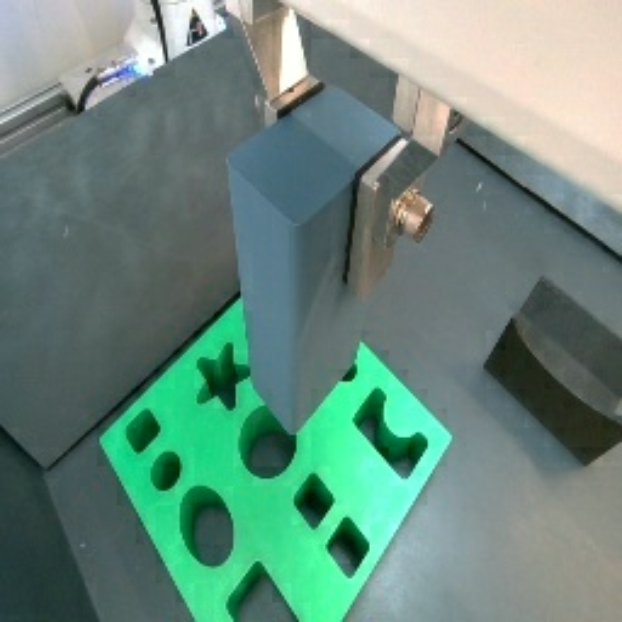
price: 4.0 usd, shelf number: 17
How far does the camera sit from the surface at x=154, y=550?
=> about 348 millimetres
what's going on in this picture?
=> a gripper is holding a tall blue-grey block above a green board with differently shaped holes, with a dark curved block lying off to the right.
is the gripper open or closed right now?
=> closed around an object
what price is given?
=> 4.0 usd
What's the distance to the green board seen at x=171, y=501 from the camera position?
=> about 319 millimetres
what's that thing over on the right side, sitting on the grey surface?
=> a dark block with a curved face
